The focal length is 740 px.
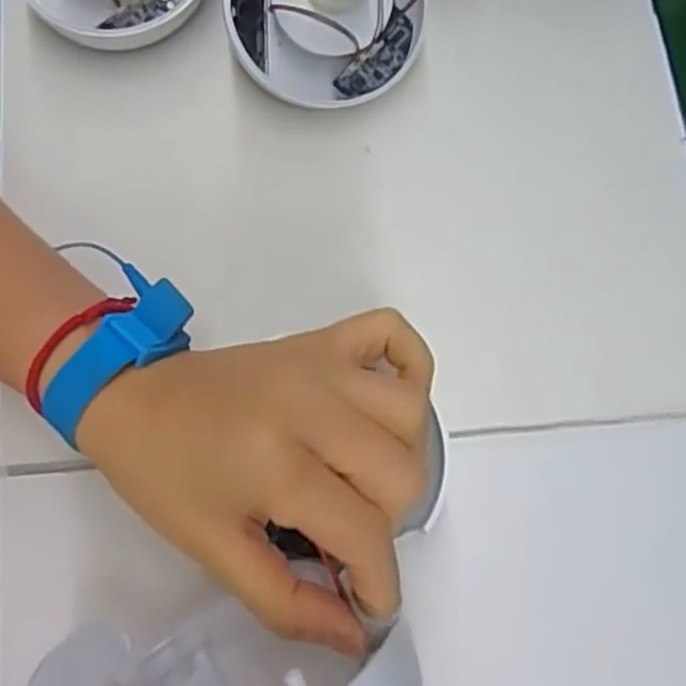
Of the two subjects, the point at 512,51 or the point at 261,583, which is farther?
the point at 512,51

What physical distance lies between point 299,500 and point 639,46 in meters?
0.344

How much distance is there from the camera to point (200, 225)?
406mm

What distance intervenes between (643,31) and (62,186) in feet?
1.097

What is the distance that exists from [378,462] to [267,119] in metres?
0.237

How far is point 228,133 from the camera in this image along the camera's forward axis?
0.400m

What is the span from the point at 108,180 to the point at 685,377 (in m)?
0.324

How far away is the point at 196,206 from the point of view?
0.404m

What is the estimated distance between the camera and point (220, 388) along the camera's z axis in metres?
0.247

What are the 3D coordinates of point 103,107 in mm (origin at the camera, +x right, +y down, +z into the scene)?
(-135, -133, 386)

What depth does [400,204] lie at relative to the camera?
0.424m

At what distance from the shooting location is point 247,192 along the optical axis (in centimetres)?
40.5

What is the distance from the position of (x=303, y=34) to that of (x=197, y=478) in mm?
235

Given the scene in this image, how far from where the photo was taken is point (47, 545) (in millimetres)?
353

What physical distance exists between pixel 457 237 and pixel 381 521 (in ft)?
0.806

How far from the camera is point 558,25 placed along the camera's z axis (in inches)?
17.09

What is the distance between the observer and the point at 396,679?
235mm

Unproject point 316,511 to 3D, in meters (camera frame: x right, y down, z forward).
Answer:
(-0.010, 0.048, 0.226)

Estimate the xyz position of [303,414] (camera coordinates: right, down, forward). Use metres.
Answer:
(-0.015, 0.021, 0.234)
